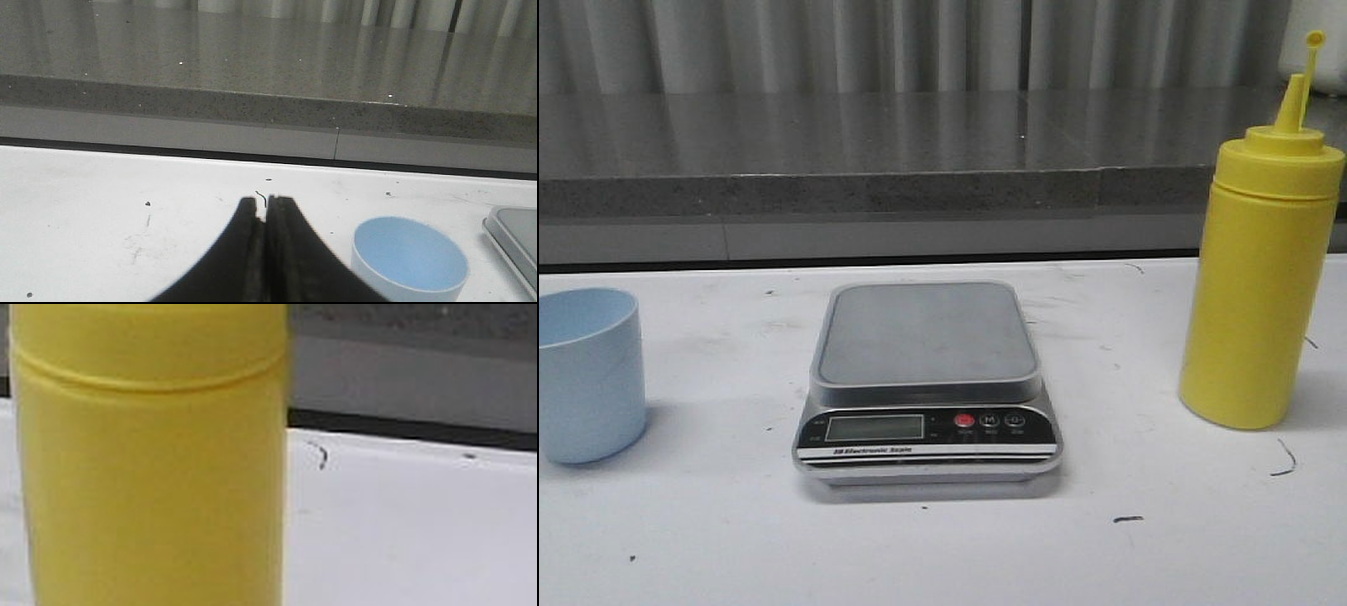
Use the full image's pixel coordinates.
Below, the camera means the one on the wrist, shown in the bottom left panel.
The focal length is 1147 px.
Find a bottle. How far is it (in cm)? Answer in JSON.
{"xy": [148, 534], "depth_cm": 25.6}
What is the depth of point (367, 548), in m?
0.46
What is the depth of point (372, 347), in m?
0.53
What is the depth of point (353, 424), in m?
0.56
